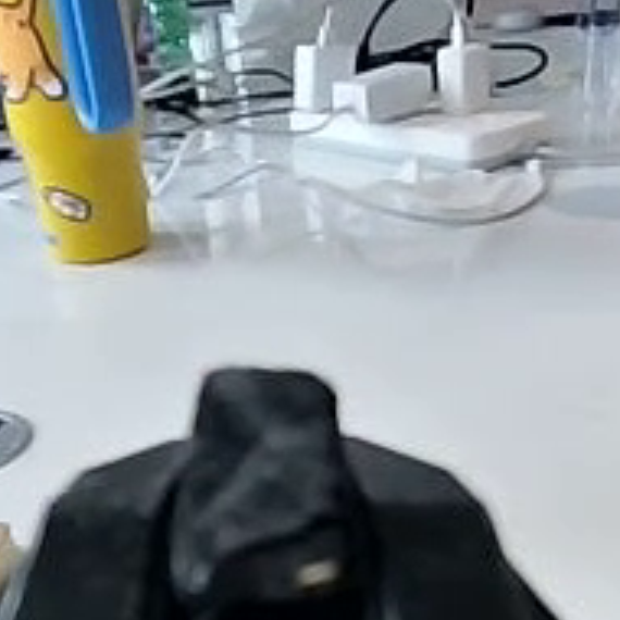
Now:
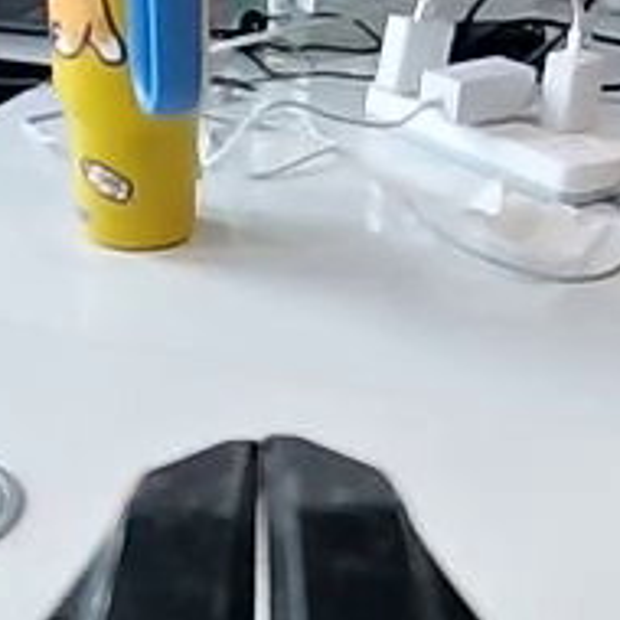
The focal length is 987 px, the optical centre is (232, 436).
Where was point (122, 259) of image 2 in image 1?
[90, 270]
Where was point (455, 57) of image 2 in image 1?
[359, 70]
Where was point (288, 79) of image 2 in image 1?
[219, 124]
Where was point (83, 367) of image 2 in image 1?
[69, 343]
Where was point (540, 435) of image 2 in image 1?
[467, 326]
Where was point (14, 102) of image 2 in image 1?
out of view
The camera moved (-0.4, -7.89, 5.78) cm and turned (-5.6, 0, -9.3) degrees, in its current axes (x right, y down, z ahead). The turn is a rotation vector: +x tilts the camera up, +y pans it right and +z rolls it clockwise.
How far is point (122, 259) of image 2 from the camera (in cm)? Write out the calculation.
Match in image 1: (90, 270)
Lens distortion: small
Without the rotation = (90, 270) rotated by (5.6, 0, 9.3) degrees = (124, 148)
Parallax in y = 148 - 259 = -111 px
Pixels from centre = 148 - 436 = -288 px
Depth = (focal length * move down - pixels from centre * move ahead) / parallax = (987 * (-7.89) - (-288) * 5.78) / (-111) = (-7787.43 - (-1664.64)) / (-111) = -6122.79 / (-111) = 55.2 cm
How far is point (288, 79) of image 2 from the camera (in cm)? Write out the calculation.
Match in image 1: (219, 124)
Lens distortion: small
Without the rotation = (219, 124) rotated by (5.6, 0, 9.3) degrees = (279, 17)
Parallax in y = 17 - 79 = -62 px
Pixels from centre = 17 - 436 = -419 px
Depth = (focal length * move down - pixels from centre * move ahead) / parallax = (987 * (-7.89) - (-419) * 5.78) / (-62) = (-7787.43 - (-2421.82)) / (-62) = -5365.61 / (-62) = 86.5 cm
